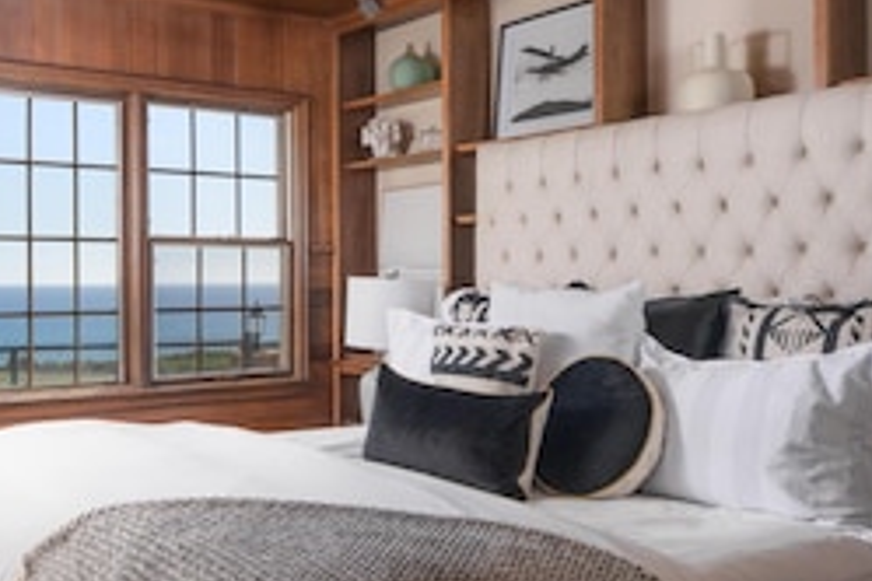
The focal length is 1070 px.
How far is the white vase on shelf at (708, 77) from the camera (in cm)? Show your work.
Endpoints: (670, 93), (756, 93)
True size ≈ 28.4 cm
Size in pixels = 756 - 670 = 86 px
Distance from the camera = focal length × true size / size in pixels = 1070 × 28.4 / 86 = 353.3 cm
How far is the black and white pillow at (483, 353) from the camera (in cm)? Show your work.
Endpoints: (427, 352), (539, 363)
True size ≈ 31.8 cm
Size in pixels = √((539 - 427)² + (363 - 352)²) = 113 px
Distance from the camera = focal length × true size / size in pixels = 1070 × 31.8 / 113 = 301.1 cm
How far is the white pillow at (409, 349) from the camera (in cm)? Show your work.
Endpoints: (407, 309), (408, 379)
True size ≈ 23.2 cm
Size in pixels = √((408 - 407)² + (379 - 309)²) = 70 px
Distance from the camera = focal length × true size / size in pixels = 1070 × 23.2 / 70 = 354.6 cm
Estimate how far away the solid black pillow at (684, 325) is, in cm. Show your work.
Endpoints: (644, 325), (729, 325)
True size ≈ 24.2 cm
Size in pixels = 729 - 644 = 85 px
Distance from the camera = focal length × true size / size in pixels = 1070 × 24.2 / 85 = 304.6 cm
